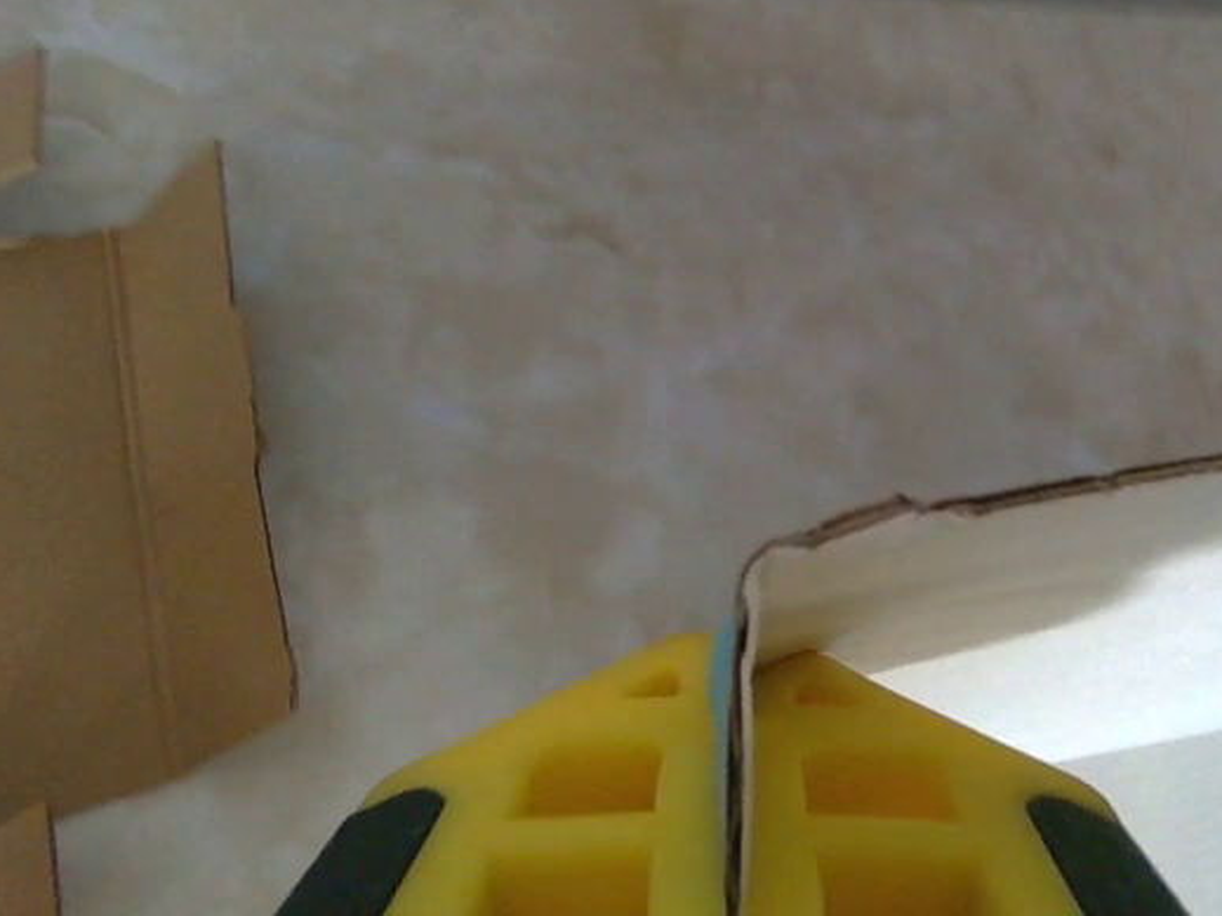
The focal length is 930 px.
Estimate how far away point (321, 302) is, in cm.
26.8
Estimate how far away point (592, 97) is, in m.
0.328
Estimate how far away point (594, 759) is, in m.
0.072
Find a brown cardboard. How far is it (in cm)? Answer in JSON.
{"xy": [137, 634], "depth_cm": 21.7}
